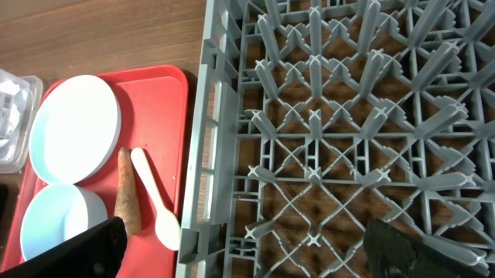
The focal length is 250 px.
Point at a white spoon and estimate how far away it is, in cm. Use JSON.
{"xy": [167, 227], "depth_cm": 31.2}
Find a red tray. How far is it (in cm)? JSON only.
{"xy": [150, 88], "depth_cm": 39.4}
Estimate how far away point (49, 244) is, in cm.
35.9
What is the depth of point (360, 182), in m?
0.264
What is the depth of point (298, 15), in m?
0.330
